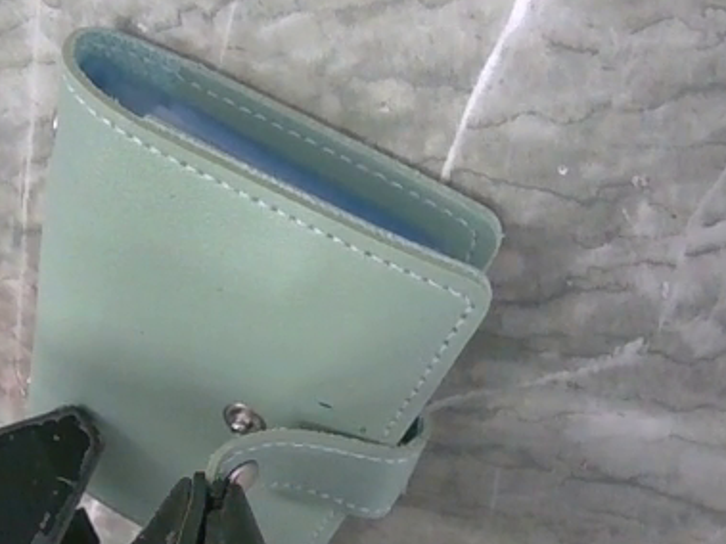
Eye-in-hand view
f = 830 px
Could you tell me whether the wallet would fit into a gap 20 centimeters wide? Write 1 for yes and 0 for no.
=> 1
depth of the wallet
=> 13.9 centimeters.
